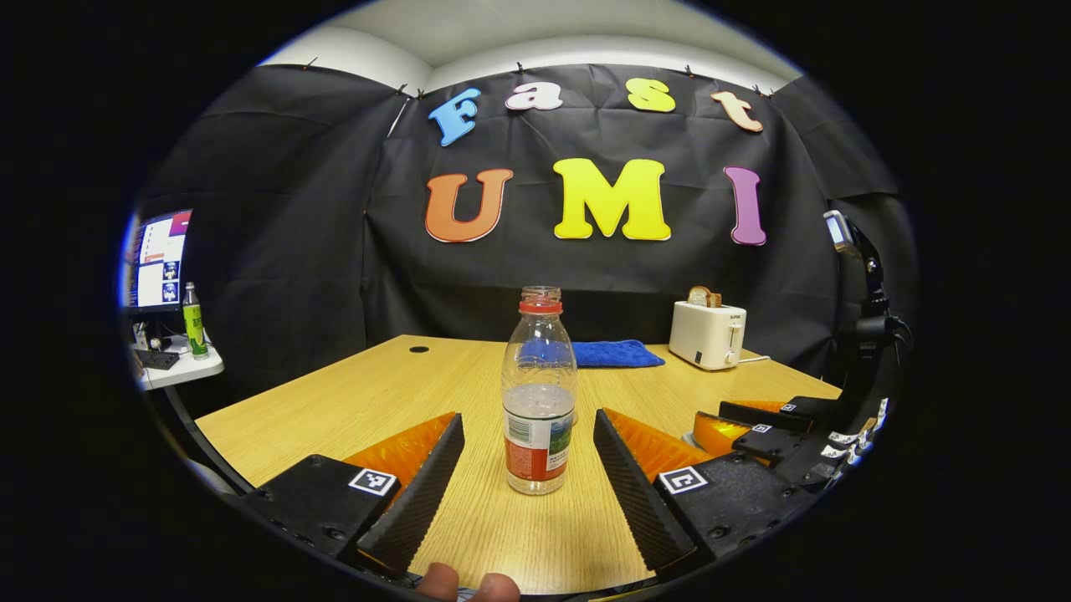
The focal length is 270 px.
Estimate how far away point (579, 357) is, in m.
0.575
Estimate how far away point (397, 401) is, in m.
0.360
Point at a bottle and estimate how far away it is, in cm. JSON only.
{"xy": [540, 360], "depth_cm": 16.8}
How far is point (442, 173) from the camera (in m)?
0.781
